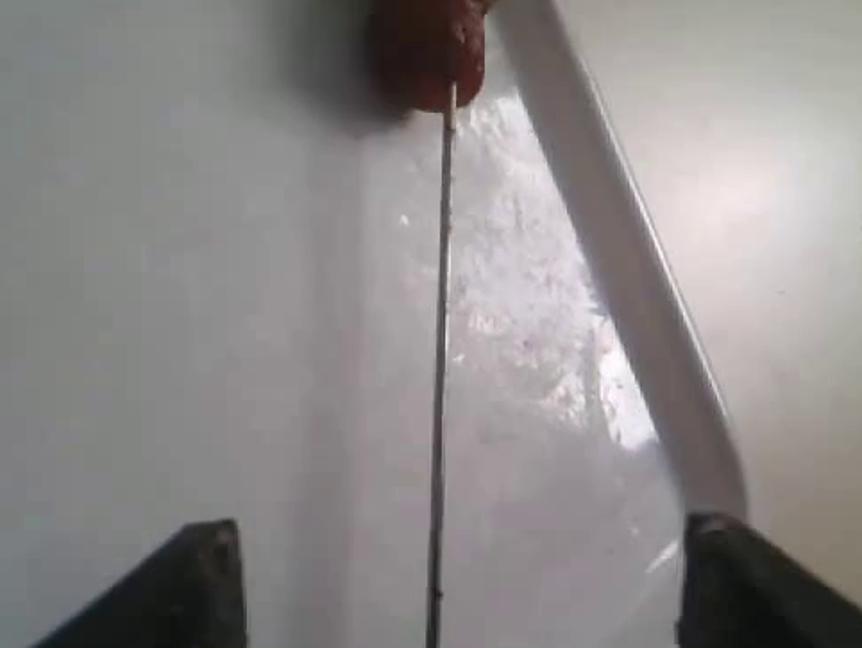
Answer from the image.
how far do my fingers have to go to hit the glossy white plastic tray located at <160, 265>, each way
0.053 meters to the left, 0.031 meters up and 0.048 meters forward to reach the glossy white plastic tray located at <160, 265>.

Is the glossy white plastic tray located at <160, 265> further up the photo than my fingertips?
Yes.

